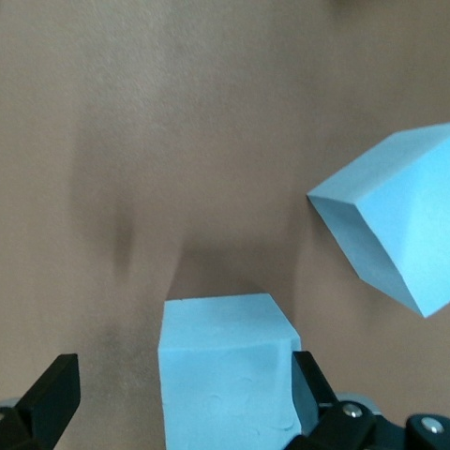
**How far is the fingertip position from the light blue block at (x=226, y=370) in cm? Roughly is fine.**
2 cm

